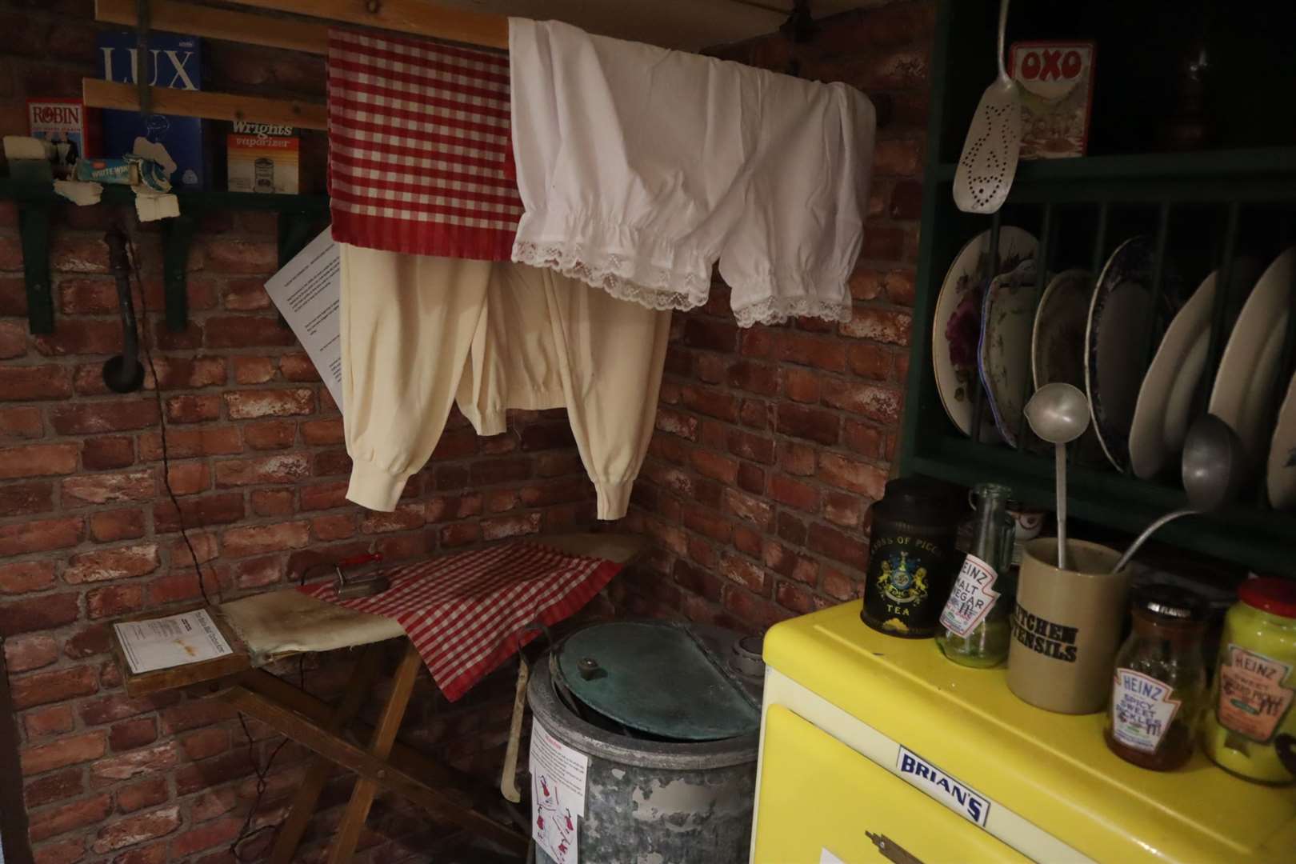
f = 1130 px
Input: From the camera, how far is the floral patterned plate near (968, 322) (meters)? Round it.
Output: Looks like 1.32 meters.
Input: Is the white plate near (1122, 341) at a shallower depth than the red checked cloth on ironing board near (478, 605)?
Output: Yes.
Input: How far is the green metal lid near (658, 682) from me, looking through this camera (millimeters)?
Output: I'd estimate 1637 millimeters.
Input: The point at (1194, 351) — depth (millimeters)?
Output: About 1154 millimeters.
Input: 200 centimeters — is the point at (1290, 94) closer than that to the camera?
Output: Yes.
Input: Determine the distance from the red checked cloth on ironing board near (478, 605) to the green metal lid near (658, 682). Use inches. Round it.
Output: The distance is about 16 inches.
